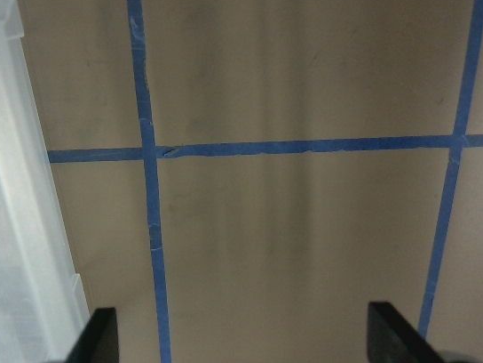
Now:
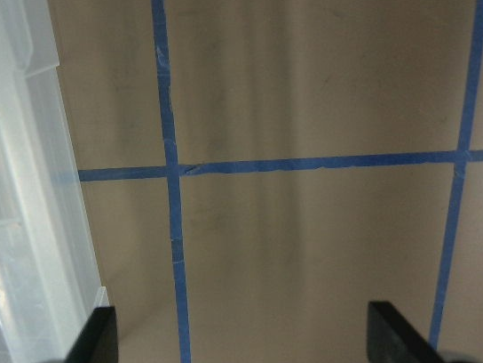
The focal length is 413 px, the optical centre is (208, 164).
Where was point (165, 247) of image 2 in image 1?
[142, 234]
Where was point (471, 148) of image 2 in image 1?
[467, 132]
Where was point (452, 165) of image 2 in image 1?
[447, 150]
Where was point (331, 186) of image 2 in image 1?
[318, 171]
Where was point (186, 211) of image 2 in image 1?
[163, 196]
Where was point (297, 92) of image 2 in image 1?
[283, 70]
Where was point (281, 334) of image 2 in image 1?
[264, 324]
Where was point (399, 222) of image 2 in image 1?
[390, 210]
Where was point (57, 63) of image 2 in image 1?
[22, 34]
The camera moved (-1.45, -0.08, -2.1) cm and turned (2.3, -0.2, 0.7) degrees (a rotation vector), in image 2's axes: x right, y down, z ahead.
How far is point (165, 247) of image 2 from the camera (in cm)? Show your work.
Same point in image 1: (142, 234)
Lens distortion: small
Without the rotation = (142, 234) rotated by (-2.3, 0.2, -0.7) degrees = (144, 252)
Disparity in x = 144 - 165 = -21 px
Pixels from centre = 144 - 208 = -64 px
Depth = (focal length * move right - pixels from centre * move ahead) / disparity = (413 * (-1.45) - (-64) * (-2.1)) / (-21) = (-598.85 - 134.4) / (-21) = -733.25 / (-21) = 34.9 cm
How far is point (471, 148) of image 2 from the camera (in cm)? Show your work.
Same point in image 1: (467, 132)
Lens distortion: small
Without the rotation = (467, 132) rotated by (-2.3, 0.2, -0.7) degrees = (468, 145)
Disparity in x = 468 - 471 = -3 px, too small to triangulate
Depth by eye ~ 33.2 cm
